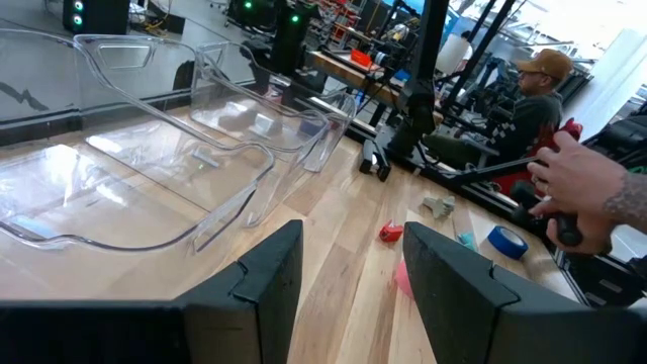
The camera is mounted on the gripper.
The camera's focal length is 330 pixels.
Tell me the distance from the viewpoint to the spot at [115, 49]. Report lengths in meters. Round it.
0.37 meters

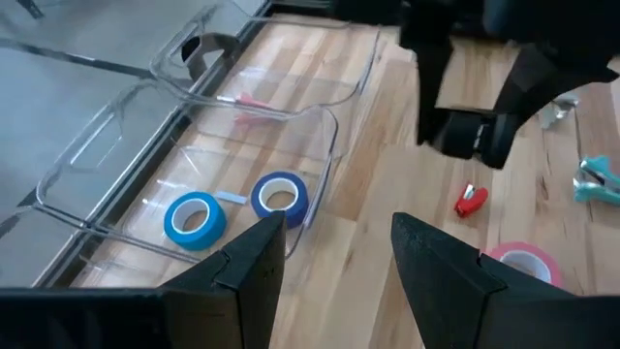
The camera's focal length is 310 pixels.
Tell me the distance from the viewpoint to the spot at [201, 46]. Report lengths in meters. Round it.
0.51 meters

